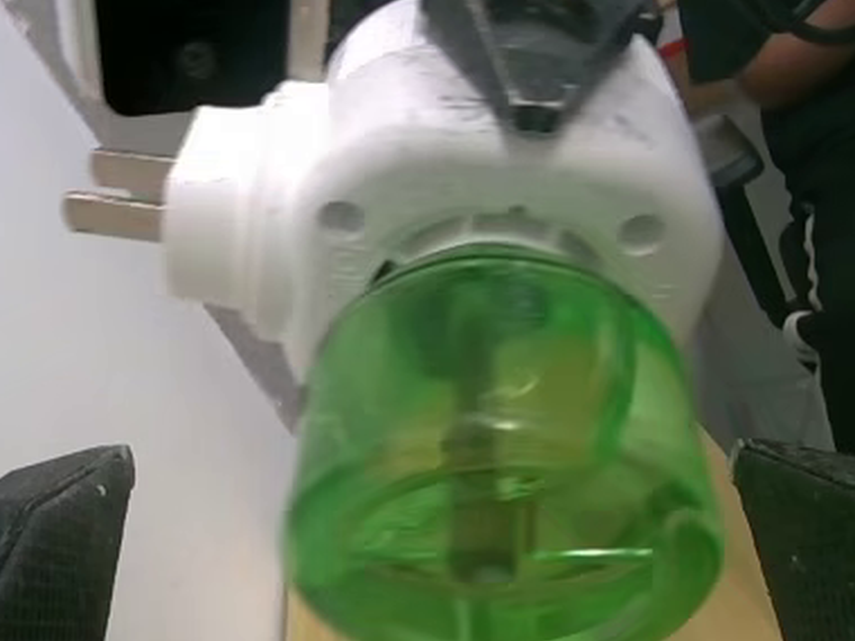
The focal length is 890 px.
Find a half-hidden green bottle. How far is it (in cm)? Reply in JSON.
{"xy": [527, 459], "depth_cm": 8.9}
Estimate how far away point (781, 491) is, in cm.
9.2
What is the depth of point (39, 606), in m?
0.073
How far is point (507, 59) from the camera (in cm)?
10.0
